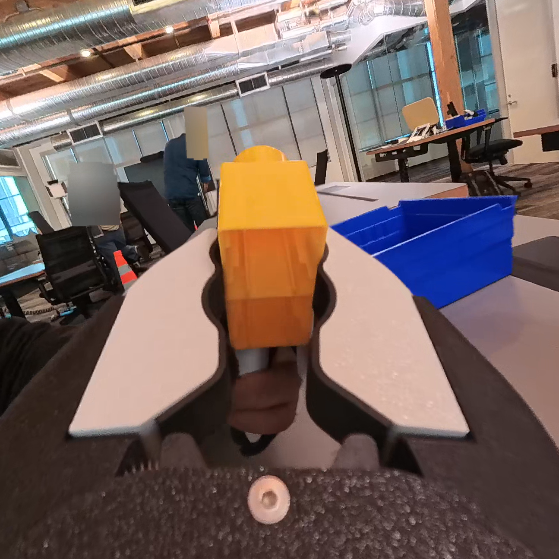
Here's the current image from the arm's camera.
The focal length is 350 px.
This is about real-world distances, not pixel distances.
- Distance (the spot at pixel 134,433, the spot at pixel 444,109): 502.2 cm
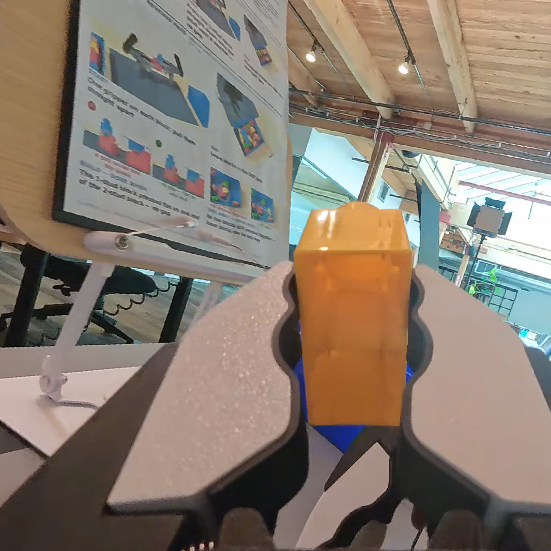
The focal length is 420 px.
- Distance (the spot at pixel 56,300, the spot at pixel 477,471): 372.4 cm
